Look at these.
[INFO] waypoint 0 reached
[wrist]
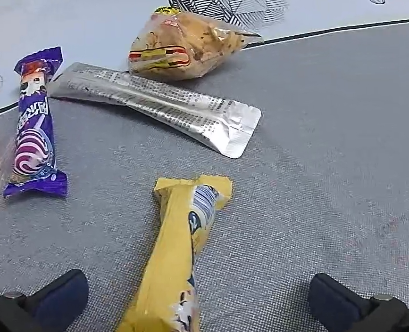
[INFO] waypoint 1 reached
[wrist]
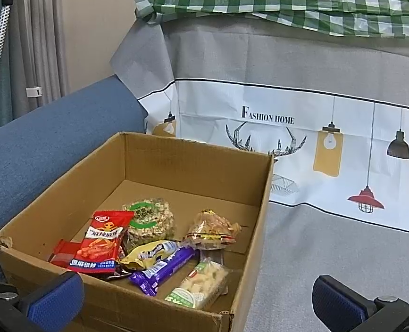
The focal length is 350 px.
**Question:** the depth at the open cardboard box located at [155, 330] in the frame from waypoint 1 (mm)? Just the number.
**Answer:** 309

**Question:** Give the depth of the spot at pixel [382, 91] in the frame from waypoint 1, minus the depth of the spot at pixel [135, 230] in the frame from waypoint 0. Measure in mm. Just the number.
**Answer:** 564

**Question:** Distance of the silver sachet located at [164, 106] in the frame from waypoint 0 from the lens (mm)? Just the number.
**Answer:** 220

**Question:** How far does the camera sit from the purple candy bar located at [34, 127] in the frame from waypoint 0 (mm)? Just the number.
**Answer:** 186

